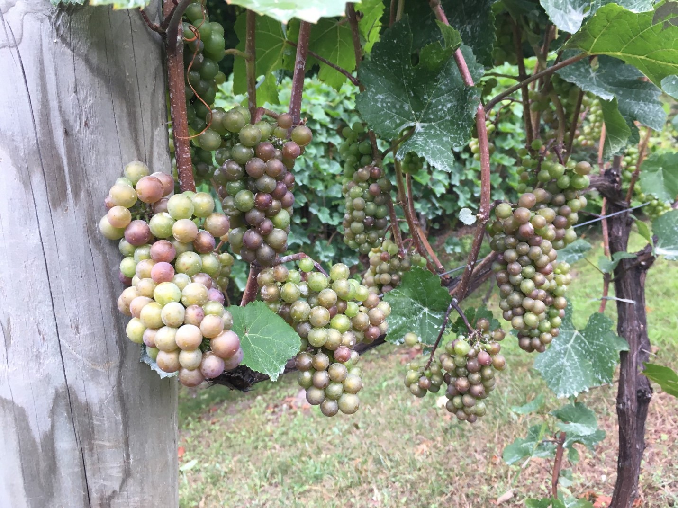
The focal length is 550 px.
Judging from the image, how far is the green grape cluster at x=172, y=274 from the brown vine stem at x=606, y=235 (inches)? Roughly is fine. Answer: 27in
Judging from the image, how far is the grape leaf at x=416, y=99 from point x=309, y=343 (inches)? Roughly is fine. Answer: 10in
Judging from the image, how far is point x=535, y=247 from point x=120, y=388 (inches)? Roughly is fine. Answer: 15in
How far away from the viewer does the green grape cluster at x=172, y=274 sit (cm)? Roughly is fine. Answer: 35cm
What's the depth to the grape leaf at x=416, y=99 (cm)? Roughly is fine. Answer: 52cm
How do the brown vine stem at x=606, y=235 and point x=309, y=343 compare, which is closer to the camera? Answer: Point x=309, y=343
